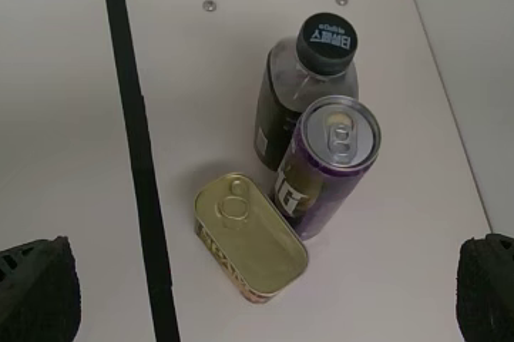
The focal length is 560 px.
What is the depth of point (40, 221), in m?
0.452
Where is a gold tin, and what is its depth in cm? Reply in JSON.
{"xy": [242, 230], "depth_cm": 43.7}
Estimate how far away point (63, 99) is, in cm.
49.1
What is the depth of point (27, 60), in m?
0.496
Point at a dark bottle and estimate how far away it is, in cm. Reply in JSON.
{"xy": [309, 66], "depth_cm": 37.7}
